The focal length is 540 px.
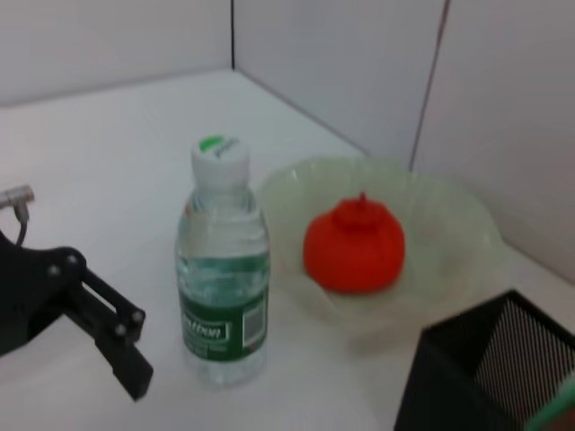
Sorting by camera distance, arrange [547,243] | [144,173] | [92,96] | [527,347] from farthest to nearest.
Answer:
[92,96], [144,173], [547,243], [527,347]

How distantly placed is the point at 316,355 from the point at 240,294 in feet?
0.352

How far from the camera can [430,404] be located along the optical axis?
29.7cm

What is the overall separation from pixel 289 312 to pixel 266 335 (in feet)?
0.209

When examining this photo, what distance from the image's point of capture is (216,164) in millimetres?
287

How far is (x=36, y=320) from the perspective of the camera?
0.238 m

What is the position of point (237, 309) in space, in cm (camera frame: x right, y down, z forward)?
(-3.5, 5.7, 33.6)

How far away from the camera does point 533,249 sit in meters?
0.510

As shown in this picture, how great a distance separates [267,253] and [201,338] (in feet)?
0.234

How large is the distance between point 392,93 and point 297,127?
157 mm

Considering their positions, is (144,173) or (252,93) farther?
(252,93)

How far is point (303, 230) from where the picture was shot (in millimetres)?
506

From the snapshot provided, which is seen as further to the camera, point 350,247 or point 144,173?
point 144,173

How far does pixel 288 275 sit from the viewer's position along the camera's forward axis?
1.521 feet

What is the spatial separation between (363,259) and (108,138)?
38.5 centimetres

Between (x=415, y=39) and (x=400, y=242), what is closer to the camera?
(x=400, y=242)

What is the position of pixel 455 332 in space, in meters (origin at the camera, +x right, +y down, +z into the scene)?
(0.090, 0.065, 0.305)

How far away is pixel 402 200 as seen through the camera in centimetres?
53.1

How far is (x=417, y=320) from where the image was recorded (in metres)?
0.439

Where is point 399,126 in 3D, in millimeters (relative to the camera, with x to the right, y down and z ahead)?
(118, -101, 608)

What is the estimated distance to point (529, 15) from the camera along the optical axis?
444 mm

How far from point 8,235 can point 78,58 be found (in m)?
0.335

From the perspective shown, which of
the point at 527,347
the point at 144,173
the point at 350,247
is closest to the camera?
the point at 527,347
